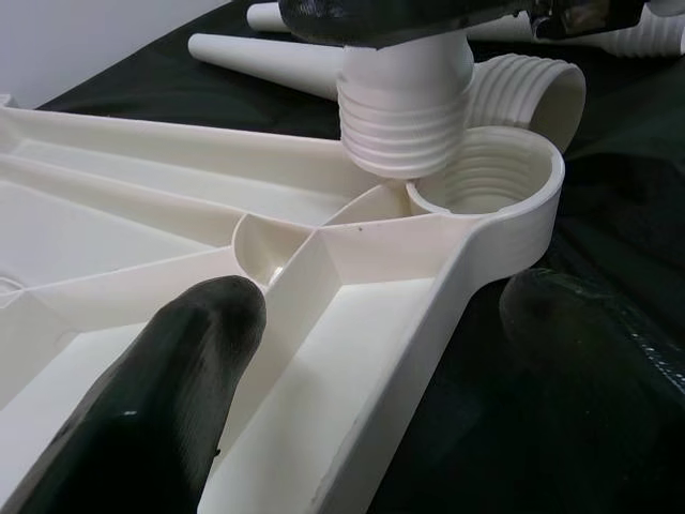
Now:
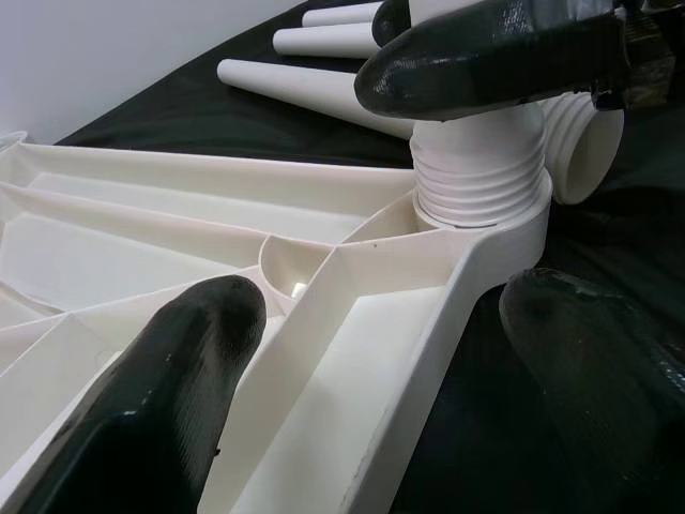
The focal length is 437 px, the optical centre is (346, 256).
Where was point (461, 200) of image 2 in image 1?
moved
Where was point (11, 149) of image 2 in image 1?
out of view
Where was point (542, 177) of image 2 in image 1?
moved
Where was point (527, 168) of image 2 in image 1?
moved
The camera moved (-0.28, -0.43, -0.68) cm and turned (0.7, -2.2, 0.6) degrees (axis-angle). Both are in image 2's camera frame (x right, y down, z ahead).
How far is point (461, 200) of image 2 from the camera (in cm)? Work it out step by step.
Match in image 1: it moved, so can't triangulate
Depth by eye ≈ 15.0 cm
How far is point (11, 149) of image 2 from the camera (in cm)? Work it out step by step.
Match in image 1: out of view, so can't triangulate
Depth by eye ≈ 43.4 cm
